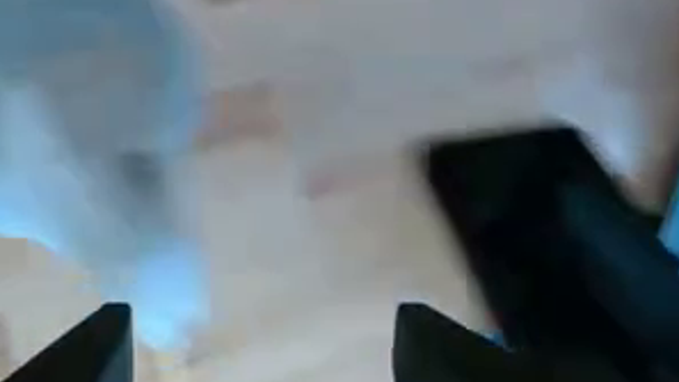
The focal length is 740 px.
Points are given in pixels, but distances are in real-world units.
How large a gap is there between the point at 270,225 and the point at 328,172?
0.045m

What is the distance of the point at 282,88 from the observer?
38.7 centimetres

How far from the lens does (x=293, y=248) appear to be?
45.2 centimetres

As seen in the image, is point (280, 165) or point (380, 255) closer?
point (280, 165)

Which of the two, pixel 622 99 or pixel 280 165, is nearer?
pixel 280 165

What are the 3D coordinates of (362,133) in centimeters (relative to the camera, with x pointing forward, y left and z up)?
(43.6, -1.1, 3.3)

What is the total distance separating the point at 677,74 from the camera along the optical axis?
587 millimetres

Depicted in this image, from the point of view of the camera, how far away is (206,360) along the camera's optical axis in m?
0.456

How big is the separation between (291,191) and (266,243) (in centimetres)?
3.6

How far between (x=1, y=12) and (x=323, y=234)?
0.314 m

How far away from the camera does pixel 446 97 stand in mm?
461

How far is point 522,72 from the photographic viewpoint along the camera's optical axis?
19.27 inches

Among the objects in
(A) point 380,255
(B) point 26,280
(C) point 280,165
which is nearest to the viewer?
(B) point 26,280

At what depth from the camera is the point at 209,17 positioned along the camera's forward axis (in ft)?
1.120

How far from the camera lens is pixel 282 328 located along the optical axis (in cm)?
48.3

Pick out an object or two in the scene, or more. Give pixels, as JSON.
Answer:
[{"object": "cap", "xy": [40, 97]}]

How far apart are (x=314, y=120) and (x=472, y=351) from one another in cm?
32.6

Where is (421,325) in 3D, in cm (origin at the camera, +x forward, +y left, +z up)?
(9.8, -1.0, -1.7)
